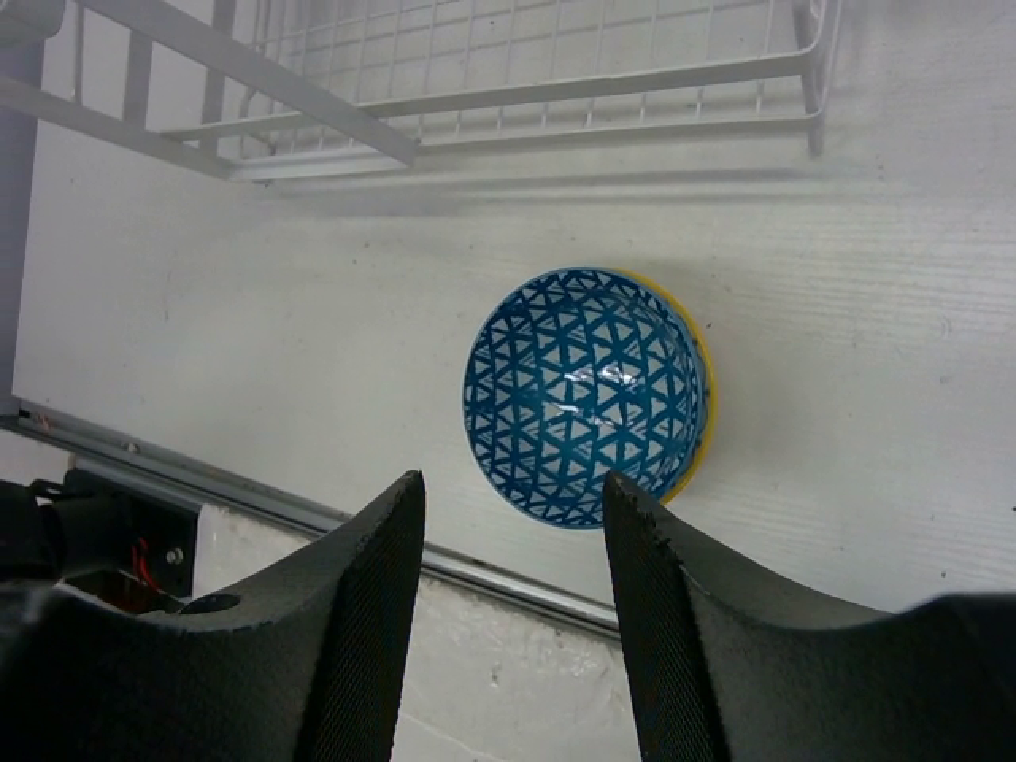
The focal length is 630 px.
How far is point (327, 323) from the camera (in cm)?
44.5
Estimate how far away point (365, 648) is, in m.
0.088
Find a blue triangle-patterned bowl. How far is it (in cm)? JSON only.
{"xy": [588, 384], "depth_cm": 32.5}
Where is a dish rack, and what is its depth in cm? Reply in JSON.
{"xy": [605, 86], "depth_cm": 23.8}
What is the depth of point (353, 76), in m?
0.438
